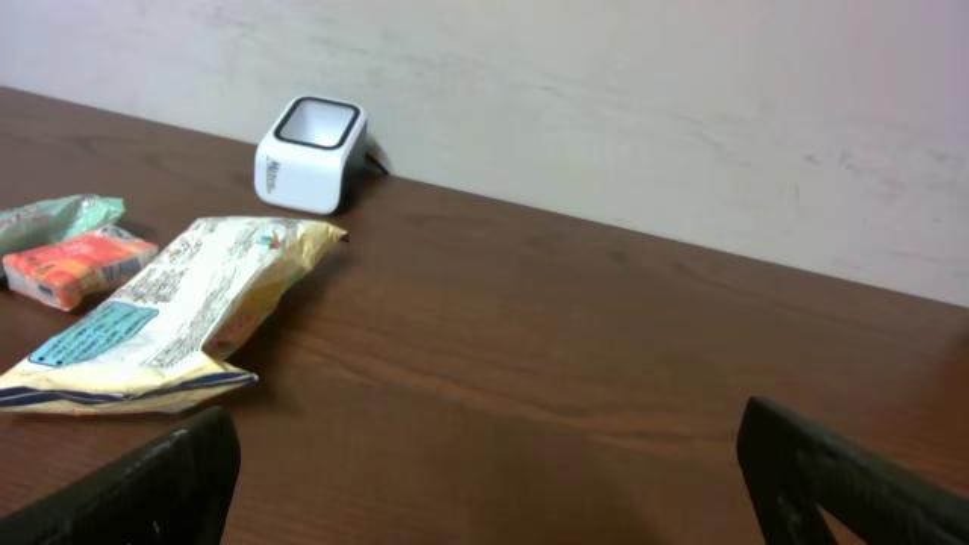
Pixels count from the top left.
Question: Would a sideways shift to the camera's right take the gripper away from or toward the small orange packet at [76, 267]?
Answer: away from

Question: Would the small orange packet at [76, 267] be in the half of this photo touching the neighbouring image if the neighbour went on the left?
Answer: yes

